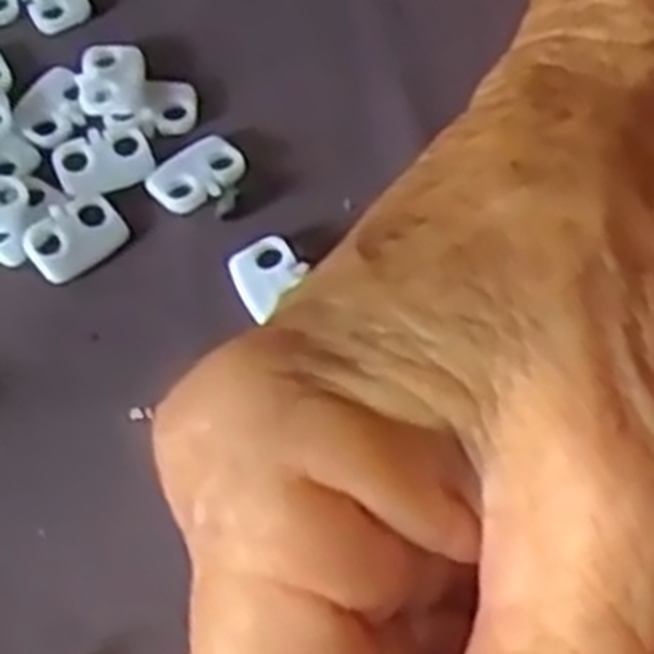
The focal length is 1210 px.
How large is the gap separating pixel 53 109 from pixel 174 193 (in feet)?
0.103

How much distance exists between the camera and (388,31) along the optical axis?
0.266m

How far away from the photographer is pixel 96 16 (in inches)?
10.24

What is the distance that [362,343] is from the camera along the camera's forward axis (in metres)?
0.136

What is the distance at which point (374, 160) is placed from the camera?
0.808 feet

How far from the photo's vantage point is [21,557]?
203 mm

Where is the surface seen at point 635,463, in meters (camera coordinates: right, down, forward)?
(0.033, 0.015, 0.127)

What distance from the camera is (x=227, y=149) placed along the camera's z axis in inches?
9.50

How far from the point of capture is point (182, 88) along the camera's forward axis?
25.0cm

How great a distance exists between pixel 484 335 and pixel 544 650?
36 millimetres

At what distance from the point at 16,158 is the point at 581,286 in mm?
140

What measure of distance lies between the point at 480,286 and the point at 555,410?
0.017m

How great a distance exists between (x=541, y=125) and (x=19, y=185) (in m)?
0.121

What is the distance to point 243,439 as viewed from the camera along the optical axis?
13.2 centimetres

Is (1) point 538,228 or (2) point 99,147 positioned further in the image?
(2) point 99,147

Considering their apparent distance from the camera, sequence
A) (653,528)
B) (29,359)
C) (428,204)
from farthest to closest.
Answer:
(29,359) > (428,204) > (653,528)

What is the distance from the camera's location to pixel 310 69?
259mm

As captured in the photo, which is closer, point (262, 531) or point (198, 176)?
point (262, 531)

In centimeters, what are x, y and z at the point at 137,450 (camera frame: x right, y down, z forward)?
(-3.3, 2.2, 21.2)

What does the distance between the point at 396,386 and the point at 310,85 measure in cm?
13.6

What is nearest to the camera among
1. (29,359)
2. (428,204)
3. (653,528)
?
(653,528)

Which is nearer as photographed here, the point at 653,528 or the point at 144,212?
the point at 653,528

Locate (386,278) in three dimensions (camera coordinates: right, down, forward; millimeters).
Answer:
(7, -6, 140)
